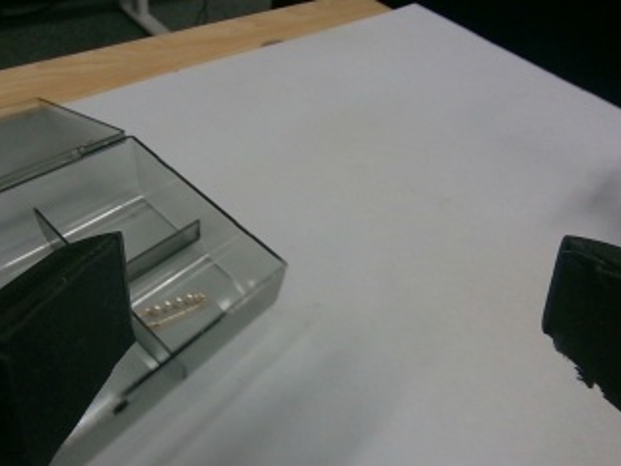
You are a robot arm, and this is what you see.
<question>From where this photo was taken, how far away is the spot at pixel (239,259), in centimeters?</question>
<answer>I'd estimate 22.2 centimeters.</answer>
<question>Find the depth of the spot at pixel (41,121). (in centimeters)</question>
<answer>Roughly 28.0 centimeters from the viewpoint.</answer>
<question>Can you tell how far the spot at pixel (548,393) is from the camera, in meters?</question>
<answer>It's roughly 0.235 meters from the lens.</answer>
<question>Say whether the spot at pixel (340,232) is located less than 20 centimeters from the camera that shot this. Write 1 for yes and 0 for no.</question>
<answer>0</answer>
